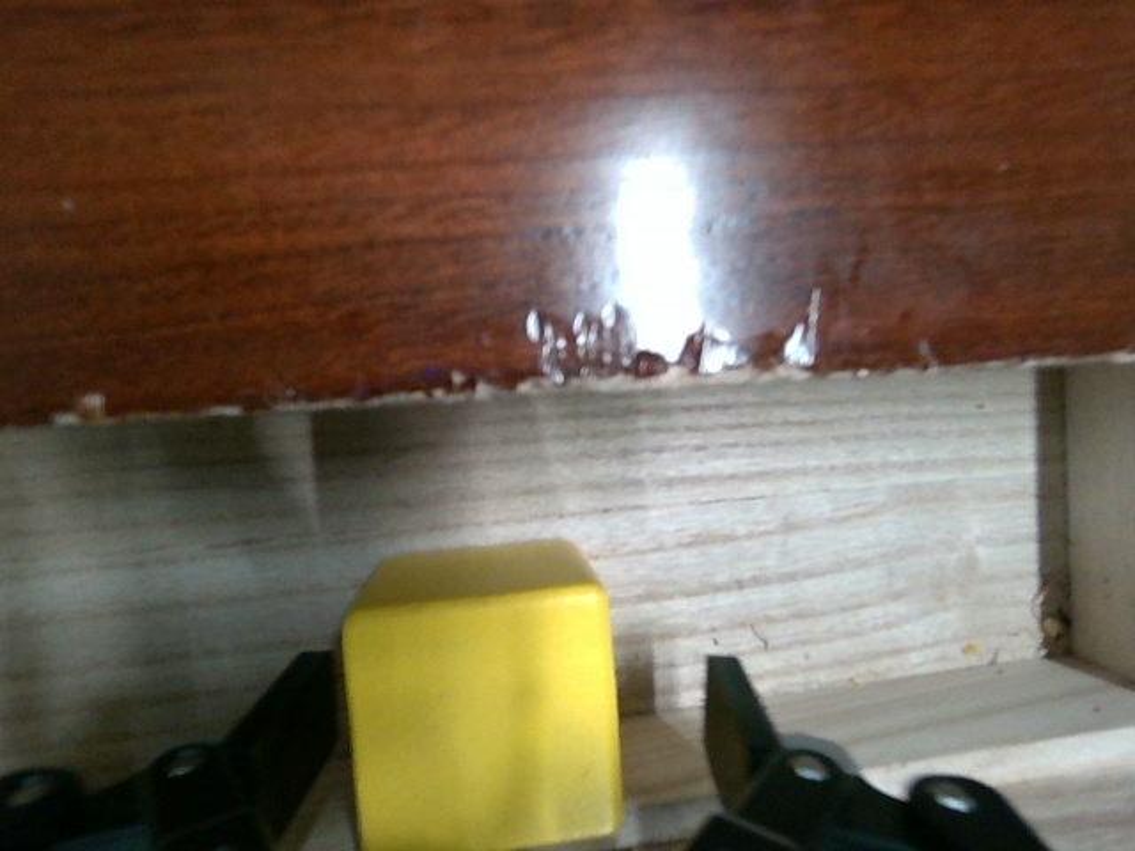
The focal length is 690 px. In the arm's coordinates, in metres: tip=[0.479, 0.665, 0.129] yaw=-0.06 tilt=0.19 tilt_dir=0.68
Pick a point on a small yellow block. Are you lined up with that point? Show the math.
Small yellow block: at (481, 694)
Going straight down, the gripper lands at: (526, 677)
Offset right in the image ≈ -0.011 m
Offset up in the image ≈ 0.012 m (measured in the arm's xy plane; from this camera angle, the point appears below the landing spot)
Image right, in the arm's axes = (cos(yaw), sin(yaw)) = (cos(-0.06), sin(-0.06)) = (0.998, -0.060)
Image up, in the arm's axes = (-sin(yaw), cos(yaw)) = (0.060, 0.998)
Move = offset right × image right + offset up × image up = -0.011 × (0.998, -0.060) + 0.012 × (0.060, 0.998) = (-0.010, 0.013) m
Goal = tip + move = (0.479, 0.665) + (-0.010, 0.013) = (0.469, 0.678) m
Distance to move = √((-0.010)² + 0.013²) = 0.016 m
Lined up (within 0.02 m)? 0.016 < 0.02, so yes
